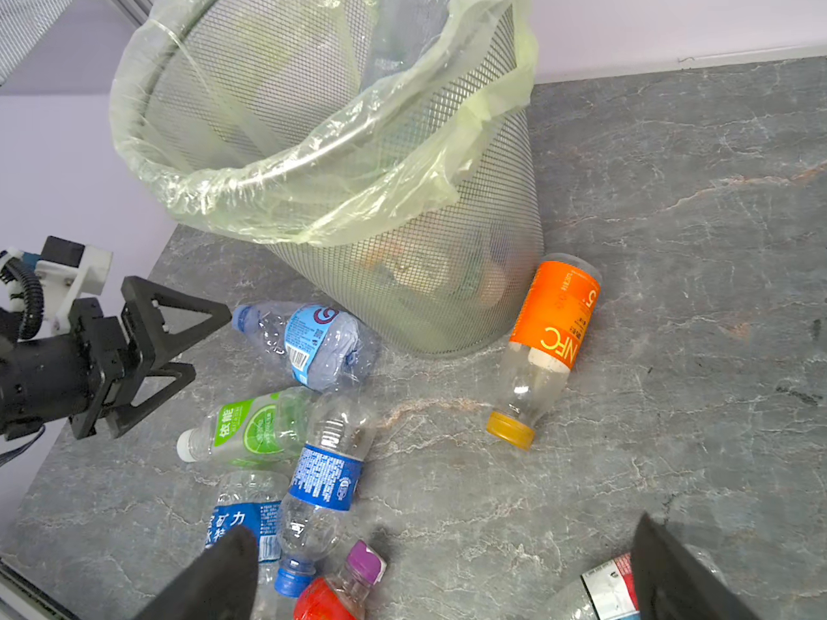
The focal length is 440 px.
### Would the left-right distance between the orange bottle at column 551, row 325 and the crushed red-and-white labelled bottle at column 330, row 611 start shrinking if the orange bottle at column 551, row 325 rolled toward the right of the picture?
no

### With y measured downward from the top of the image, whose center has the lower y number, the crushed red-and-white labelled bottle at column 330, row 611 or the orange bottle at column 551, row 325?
the orange bottle

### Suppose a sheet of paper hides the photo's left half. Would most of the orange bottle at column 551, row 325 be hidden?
no

